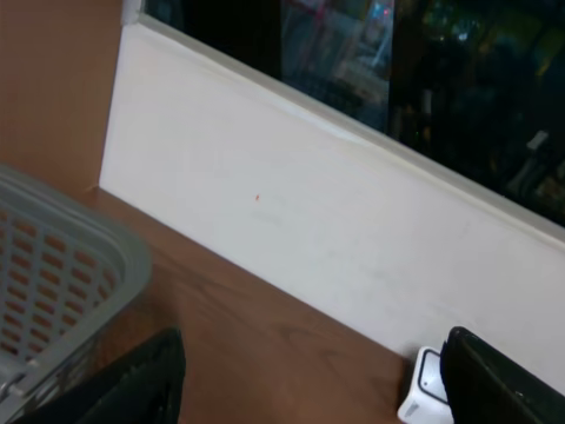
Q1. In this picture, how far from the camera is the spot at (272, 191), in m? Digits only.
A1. 0.739

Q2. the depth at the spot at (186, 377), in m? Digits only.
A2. 0.586

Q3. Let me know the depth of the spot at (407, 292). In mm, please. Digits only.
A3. 717

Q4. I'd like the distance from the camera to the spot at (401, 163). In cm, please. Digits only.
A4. 63.4

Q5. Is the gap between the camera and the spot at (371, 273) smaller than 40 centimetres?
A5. No

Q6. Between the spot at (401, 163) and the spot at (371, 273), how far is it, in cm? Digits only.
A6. 22.6

